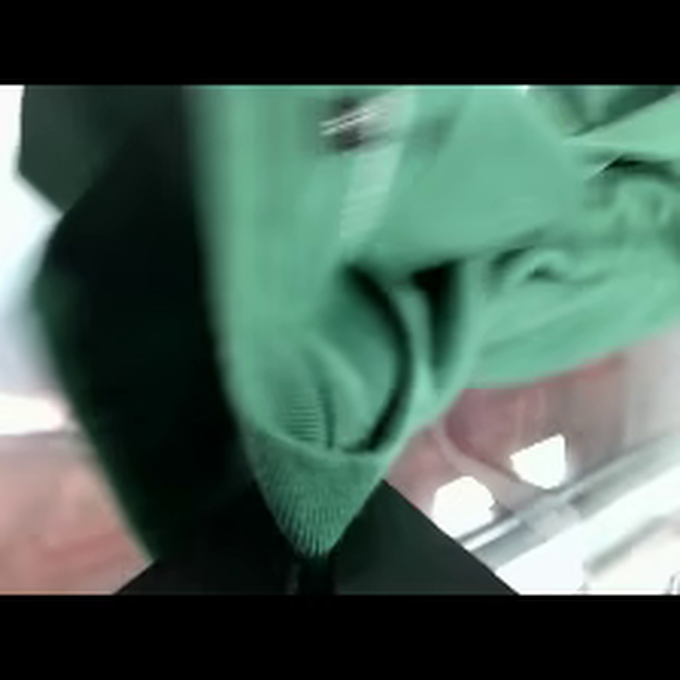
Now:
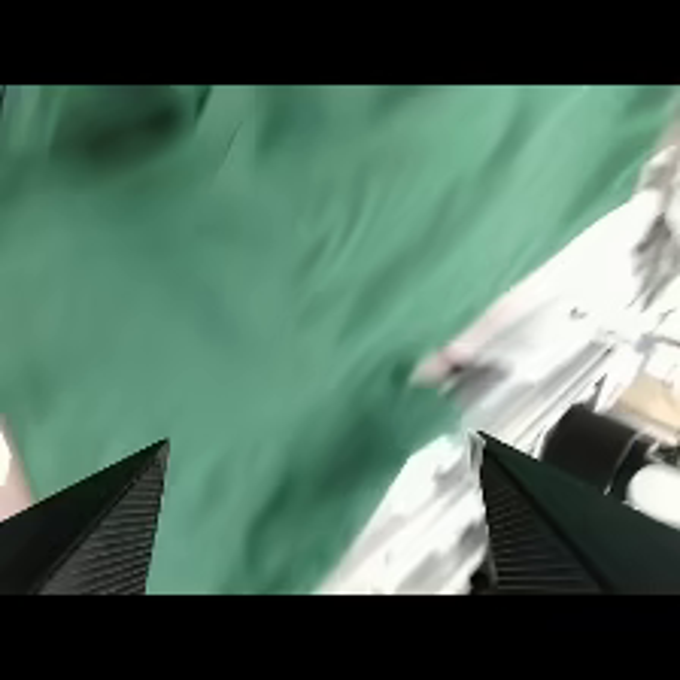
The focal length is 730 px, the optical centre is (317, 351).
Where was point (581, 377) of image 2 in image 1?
out of view
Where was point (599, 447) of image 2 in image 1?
out of view
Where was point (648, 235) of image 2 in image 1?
out of view
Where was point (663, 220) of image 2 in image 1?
out of view
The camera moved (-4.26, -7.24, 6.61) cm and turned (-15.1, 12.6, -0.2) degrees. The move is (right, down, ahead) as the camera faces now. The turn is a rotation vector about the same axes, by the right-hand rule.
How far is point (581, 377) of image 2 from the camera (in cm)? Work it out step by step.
Same point in image 1: out of view, so can't triangulate
Depth ~ 81.3 cm
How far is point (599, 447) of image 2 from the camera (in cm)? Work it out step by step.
Same point in image 1: out of view, so can't triangulate
Depth ~ 72.9 cm
